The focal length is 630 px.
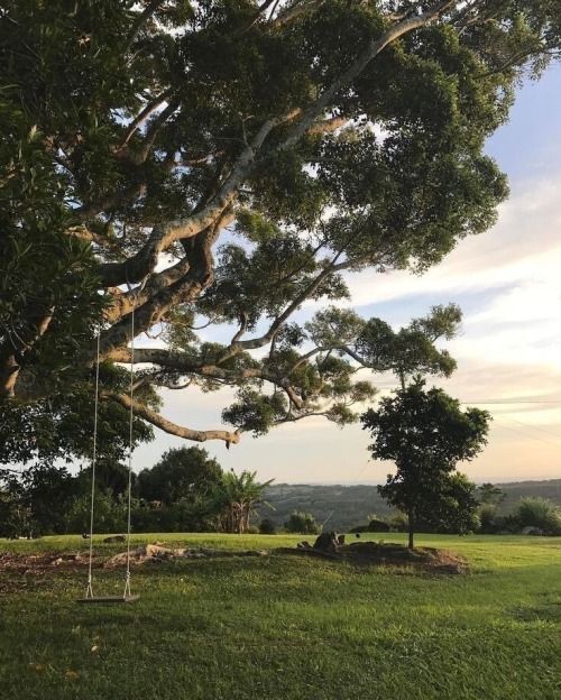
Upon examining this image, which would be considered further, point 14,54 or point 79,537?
point 79,537

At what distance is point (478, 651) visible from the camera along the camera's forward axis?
531cm

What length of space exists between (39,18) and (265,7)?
19.9 ft

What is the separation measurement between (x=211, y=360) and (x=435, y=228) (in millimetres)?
4479

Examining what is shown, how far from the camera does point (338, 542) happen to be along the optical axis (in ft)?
40.3

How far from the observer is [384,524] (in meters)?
22.6

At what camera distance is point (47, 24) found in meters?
4.77

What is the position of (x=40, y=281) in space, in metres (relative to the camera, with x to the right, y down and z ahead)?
(-1.61, -0.47, 4.27)

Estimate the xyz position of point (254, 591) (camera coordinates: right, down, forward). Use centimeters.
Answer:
(-34, 308, 806)

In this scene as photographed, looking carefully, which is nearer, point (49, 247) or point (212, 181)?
point (49, 247)

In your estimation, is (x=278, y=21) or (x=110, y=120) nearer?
(x=110, y=120)

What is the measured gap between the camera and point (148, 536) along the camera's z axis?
53.7 ft

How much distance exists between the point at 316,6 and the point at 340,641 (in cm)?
935

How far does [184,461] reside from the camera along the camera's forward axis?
25.9 m

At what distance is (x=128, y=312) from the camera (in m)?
8.19

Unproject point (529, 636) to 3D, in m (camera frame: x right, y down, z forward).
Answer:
(2.29, 2.65, 5.84)

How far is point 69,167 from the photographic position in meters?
8.62

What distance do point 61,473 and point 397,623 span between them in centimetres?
597

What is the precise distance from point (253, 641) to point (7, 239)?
3810 millimetres

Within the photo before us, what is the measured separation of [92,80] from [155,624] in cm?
488

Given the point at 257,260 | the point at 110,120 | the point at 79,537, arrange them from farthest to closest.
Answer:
the point at 79,537 → the point at 257,260 → the point at 110,120

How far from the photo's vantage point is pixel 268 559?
35.1 ft

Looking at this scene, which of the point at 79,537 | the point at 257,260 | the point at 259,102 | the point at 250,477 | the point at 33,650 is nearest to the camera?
the point at 33,650
